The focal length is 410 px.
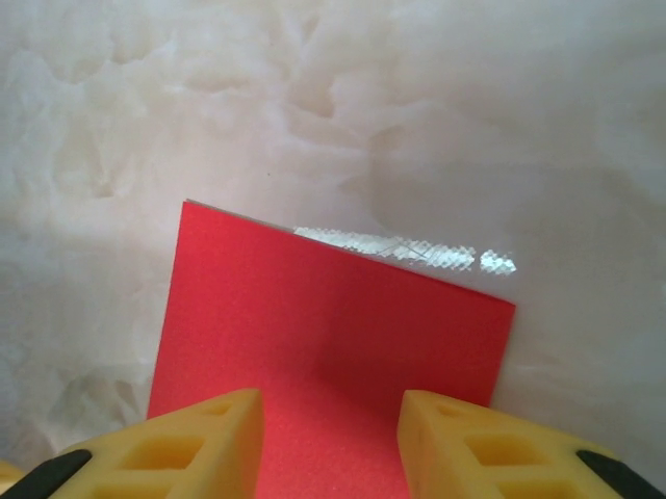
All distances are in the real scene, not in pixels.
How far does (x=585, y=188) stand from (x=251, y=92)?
0.270 ft

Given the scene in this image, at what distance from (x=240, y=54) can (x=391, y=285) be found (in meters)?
0.07

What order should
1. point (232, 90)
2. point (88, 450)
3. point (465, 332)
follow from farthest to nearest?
1. point (232, 90)
2. point (465, 332)
3. point (88, 450)

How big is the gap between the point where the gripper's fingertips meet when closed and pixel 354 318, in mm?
21

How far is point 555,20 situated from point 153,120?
0.11 metres

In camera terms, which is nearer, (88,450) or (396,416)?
(88,450)

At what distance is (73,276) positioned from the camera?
15.0 cm

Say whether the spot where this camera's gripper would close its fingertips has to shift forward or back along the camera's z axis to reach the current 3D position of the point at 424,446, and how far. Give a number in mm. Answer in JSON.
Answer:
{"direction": "back", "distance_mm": 17}

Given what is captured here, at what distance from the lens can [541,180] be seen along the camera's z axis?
0.08 meters

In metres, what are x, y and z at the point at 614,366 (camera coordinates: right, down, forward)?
(0.052, 0.021, 0.075)

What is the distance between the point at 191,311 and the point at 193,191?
0.117ft

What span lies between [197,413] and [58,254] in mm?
114

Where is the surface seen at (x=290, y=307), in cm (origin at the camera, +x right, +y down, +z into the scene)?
(-1.1, 1.4, 10.6)

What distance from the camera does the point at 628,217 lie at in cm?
7.3

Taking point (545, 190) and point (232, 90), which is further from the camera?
point (232, 90)

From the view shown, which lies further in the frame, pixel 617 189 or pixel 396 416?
pixel 396 416

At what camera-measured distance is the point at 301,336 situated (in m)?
0.10

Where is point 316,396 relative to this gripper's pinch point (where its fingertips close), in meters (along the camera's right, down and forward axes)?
(-0.005, 0.001, 0.011)

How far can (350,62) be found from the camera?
0.313 feet

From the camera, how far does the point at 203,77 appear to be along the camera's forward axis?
4.56 inches

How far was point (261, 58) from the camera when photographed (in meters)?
0.11

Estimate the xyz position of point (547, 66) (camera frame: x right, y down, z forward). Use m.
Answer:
(0.041, -0.036, 0.077)

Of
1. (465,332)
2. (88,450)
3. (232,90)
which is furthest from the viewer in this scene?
(232,90)

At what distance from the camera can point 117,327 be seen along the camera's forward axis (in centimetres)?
14.0

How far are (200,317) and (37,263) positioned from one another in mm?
89

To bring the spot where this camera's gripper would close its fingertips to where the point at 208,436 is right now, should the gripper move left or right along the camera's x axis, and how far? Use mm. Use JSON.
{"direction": "left", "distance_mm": 22}

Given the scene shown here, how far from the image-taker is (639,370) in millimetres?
73
